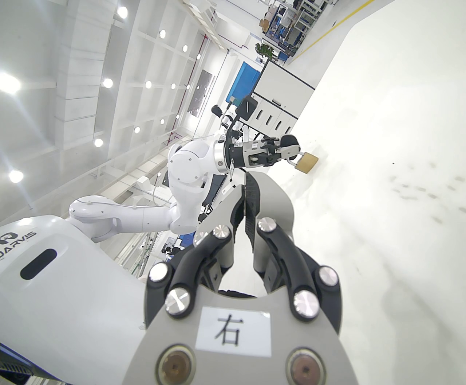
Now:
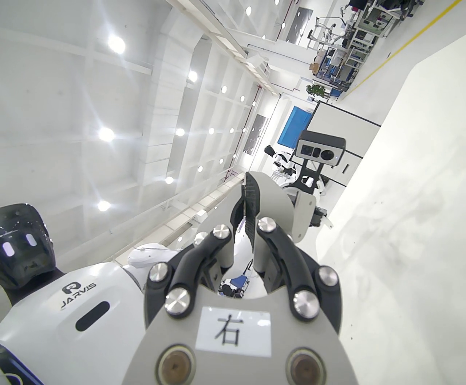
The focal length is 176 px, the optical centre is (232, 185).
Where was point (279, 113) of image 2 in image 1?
[226, 71]
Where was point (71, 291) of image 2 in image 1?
[7, 241]
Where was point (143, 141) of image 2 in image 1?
[60, 91]
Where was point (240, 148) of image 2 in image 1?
[183, 108]
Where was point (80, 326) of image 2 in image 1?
[25, 275]
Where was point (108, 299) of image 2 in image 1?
[53, 246]
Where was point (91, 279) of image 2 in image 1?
[28, 228]
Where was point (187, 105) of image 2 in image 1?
[115, 49]
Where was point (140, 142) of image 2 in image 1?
[55, 93]
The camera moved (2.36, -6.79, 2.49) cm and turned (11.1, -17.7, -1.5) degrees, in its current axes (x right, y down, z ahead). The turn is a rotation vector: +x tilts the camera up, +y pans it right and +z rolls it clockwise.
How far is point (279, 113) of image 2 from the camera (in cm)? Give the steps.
Match in image 1: (226, 71)
Lens distortion: small
With the camera's turn undone = (226, 71) rotated by (-11.1, 17.7, 1.5) degrees = (282, 112)
Parallax in x = 282 - 279 = 3 px, too small to triangulate
Depth ≈ 588.1 cm
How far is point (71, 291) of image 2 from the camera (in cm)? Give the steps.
Match in image 1: (7, 241)
Lens distortion: too large to triangulate
Depth ≈ 34.6 cm
